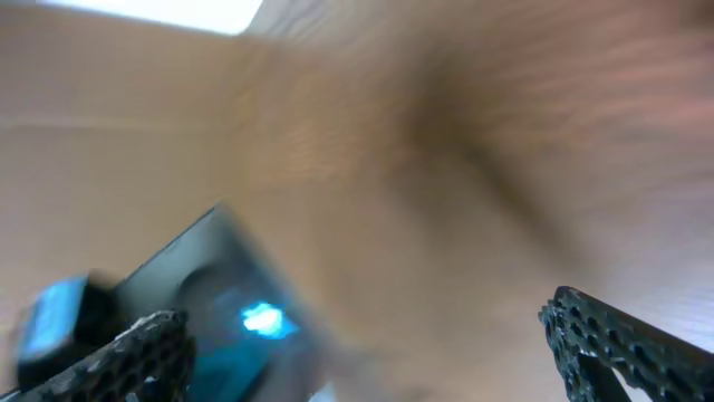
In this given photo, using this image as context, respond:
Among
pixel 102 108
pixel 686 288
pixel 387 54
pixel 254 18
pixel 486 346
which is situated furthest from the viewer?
pixel 102 108

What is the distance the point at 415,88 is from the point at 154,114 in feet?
2.02

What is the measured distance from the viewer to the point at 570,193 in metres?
0.19

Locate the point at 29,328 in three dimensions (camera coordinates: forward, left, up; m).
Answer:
(0.188, 0.170, -0.068)

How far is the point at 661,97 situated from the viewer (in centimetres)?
15.3

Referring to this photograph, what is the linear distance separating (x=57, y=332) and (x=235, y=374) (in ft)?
0.32

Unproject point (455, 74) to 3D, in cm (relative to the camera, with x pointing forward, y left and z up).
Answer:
(24.6, -7.0, 8.5)

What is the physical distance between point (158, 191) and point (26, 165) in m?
0.20

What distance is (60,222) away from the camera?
0.63 metres

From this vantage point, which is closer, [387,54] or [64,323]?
[64,323]

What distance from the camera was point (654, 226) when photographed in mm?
156

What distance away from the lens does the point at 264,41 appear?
0.57 meters

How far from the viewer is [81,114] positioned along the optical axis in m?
0.64

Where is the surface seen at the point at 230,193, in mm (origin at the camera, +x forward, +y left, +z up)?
(781, 266, 13)

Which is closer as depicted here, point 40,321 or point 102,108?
point 40,321

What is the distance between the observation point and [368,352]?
350mm

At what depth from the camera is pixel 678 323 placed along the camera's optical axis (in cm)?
15.0

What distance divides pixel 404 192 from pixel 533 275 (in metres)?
0.12

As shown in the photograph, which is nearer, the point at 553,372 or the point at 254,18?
the point at 553,372

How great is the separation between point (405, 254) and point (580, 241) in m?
0.14

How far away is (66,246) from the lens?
63.4cm

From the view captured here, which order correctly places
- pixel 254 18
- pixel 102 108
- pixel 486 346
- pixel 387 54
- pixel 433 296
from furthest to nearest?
pixel 102 108, pixel 254 18, pixel 387 54, pixel 433 296, pixel 486 346

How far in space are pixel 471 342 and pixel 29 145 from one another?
0.75 m
